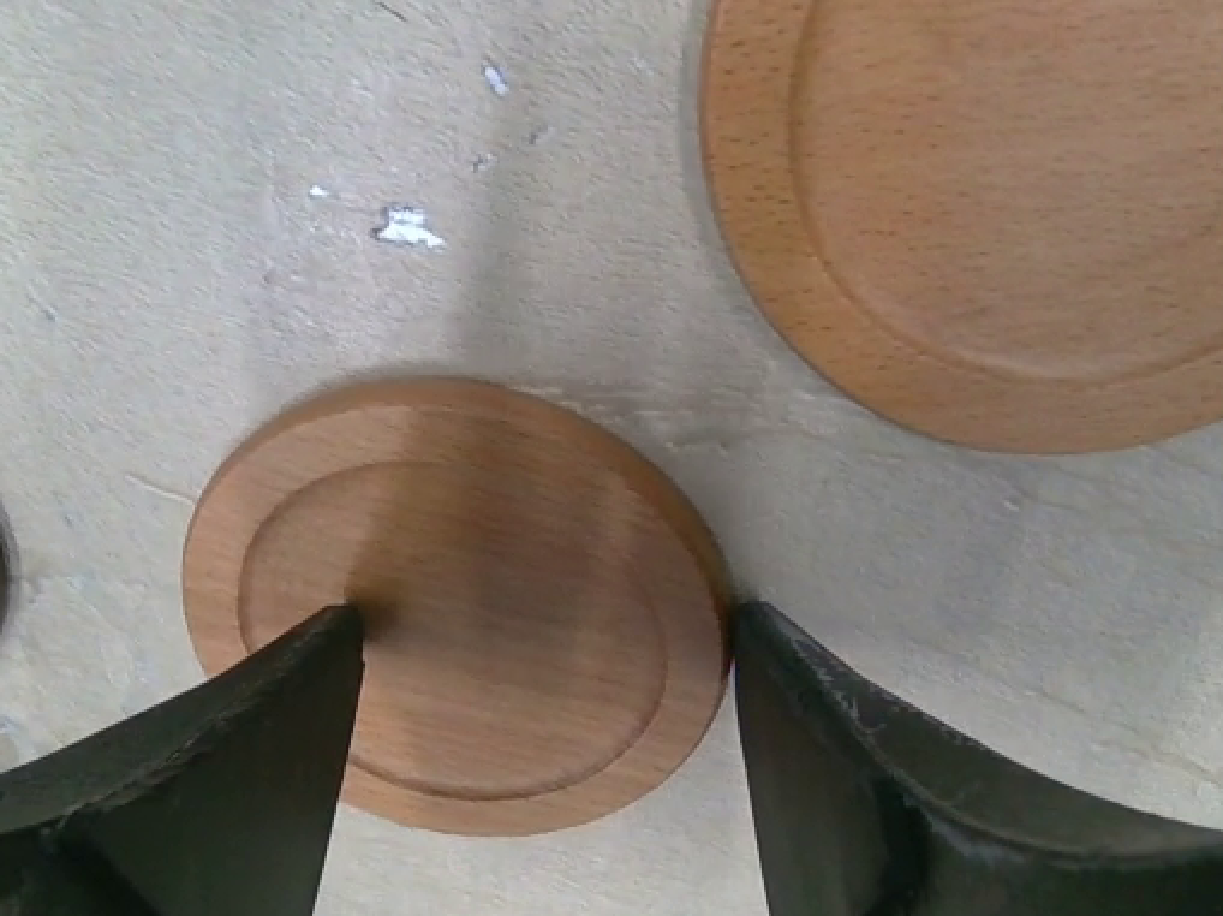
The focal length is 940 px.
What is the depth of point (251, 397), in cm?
14.0
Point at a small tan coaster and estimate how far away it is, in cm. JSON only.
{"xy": [455, 570], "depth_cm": 14.5}
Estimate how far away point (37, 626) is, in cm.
16.8
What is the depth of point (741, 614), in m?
0.143
